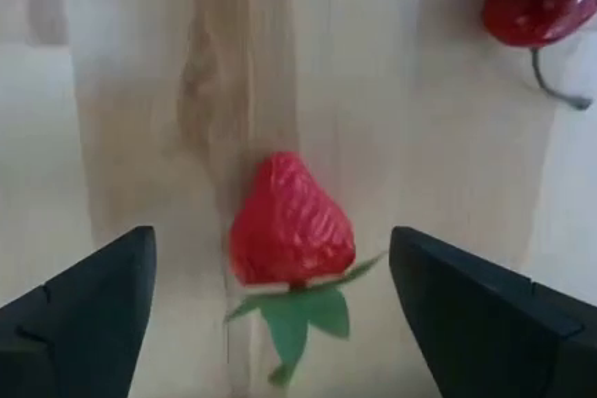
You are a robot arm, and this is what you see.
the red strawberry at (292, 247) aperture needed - 0.027 m.
